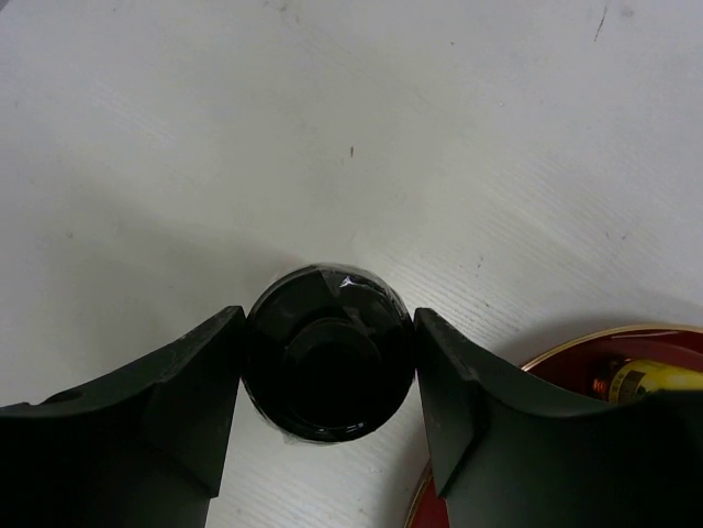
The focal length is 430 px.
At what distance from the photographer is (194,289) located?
0.238m

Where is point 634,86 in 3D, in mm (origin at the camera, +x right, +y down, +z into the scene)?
(186, -118, 271)

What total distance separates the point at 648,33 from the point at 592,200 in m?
0.118

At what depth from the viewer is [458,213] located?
0.837 feet

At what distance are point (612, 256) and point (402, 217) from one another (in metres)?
0.135

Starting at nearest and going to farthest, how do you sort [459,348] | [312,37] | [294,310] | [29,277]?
1. [459,348]
2. [294,310]
3. [29,277]
4. [312,37]

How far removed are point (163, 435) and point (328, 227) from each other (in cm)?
17.9

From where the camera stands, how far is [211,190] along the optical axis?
242 millimetres

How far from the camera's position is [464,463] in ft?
0.261

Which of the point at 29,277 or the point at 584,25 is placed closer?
the point at 29,277

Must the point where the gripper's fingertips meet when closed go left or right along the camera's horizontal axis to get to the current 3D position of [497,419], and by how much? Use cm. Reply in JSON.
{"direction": "right", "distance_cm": 2.6}

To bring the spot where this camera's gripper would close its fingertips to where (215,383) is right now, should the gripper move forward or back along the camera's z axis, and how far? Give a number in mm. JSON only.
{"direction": "back", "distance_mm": 41}

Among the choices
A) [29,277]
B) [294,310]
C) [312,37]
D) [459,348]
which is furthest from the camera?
[312,37]

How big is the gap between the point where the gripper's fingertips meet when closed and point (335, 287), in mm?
18

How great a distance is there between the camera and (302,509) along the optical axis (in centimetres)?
23.7

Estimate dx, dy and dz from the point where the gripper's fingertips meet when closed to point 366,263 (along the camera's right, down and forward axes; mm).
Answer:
(18, -20, 98)

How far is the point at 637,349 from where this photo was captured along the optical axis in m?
0.248

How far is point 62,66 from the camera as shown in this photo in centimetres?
23.7

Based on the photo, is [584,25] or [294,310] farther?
[584,25]

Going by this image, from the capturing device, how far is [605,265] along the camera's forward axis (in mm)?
263

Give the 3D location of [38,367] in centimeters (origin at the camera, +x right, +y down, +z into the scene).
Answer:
(-16.4, 5.2, 22.8)

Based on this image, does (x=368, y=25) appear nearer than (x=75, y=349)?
No

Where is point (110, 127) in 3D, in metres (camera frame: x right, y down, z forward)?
(-0.131, -0.080, 0.238)

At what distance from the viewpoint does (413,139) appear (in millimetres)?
255

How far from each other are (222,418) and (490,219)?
19.9cm

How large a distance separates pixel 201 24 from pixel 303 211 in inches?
4.89
